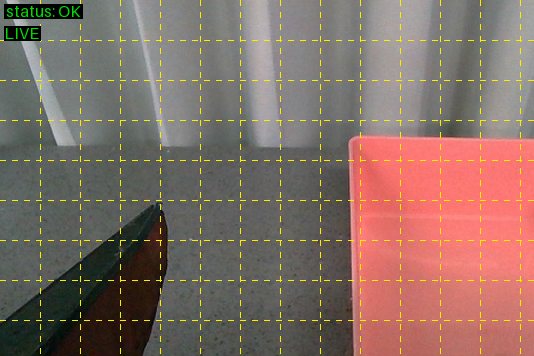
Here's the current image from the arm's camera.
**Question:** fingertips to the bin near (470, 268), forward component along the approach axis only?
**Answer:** Around 24.4 centimetres

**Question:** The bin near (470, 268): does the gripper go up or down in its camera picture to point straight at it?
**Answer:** Down

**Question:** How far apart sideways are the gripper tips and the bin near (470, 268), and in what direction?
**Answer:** 15.4 centimetres right

